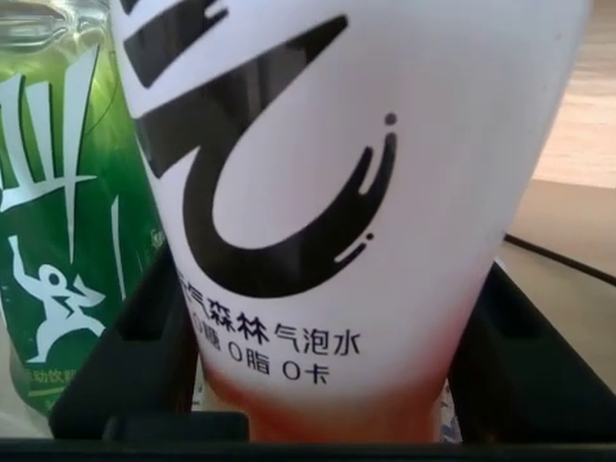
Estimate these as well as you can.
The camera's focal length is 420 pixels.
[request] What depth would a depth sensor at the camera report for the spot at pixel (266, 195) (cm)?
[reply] The camera is 5.5 centimeters from the spot at pixel (266, 195).
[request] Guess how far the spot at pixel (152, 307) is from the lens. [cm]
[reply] Roughly 8.9 centimeters.
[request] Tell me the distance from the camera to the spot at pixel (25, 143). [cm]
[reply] Somewhere near 10.1 centimeters.
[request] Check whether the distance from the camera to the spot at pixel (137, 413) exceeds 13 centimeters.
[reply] No.
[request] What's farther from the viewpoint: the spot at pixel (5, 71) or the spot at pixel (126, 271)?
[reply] The spot at pixel (126, 271) sits farther back.
